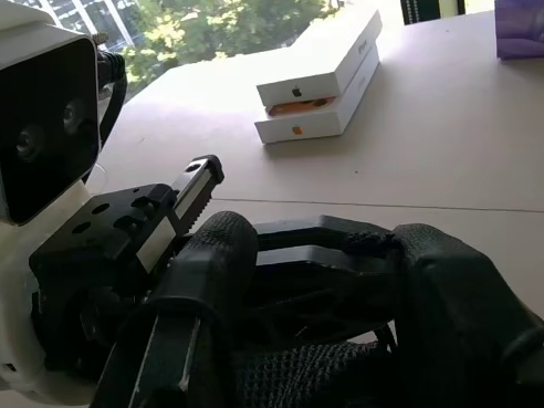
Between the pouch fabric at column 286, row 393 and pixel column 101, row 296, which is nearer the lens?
pouch fabric at column 286, row 393
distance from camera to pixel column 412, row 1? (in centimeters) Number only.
66.9
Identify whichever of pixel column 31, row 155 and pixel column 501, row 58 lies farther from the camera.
pixel column 501, row 58
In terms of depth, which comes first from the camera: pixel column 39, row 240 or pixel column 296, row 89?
pixel column 39, row 240
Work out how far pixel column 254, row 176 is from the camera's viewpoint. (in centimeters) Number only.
40.7
